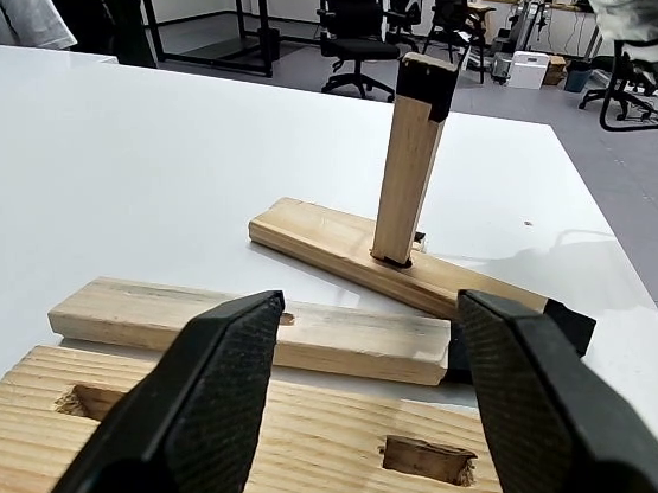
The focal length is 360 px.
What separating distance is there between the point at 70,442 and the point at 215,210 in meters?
0.217

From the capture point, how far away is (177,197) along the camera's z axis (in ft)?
1.132

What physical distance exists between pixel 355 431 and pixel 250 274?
14.8cm

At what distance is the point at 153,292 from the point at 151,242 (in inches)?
3.38

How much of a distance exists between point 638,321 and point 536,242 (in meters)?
0.099

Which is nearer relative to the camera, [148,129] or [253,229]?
[253,229]

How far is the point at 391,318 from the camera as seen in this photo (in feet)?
0.678

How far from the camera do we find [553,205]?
1.175ft

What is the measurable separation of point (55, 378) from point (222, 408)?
0.144m

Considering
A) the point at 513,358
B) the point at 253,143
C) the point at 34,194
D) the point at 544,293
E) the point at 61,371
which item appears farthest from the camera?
the point at 253,143

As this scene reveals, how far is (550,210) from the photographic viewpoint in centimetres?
35.1

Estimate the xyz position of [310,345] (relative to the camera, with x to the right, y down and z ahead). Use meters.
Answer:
(-0.010, 0.052, 0.187)

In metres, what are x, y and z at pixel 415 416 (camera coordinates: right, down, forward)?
(0.038, 0.075, 0.150)

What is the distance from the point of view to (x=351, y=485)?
0.128 m

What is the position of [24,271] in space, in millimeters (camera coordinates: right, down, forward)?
(-205, 18, 261)

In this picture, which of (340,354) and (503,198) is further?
(503,198)

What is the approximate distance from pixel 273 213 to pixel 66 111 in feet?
1.228

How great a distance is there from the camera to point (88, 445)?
0.169ft

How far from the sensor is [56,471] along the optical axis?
0.437 ft

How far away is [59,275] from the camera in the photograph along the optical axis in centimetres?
25.8

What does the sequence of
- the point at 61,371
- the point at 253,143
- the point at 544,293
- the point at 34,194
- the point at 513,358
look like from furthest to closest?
the point at 253,143 → the point at 34,194 → the point at 544,293 → the point at 61,371 → the point at 513,358

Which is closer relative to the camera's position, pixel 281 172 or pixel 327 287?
pixel 327 287

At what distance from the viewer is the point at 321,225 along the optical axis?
0.945 ft
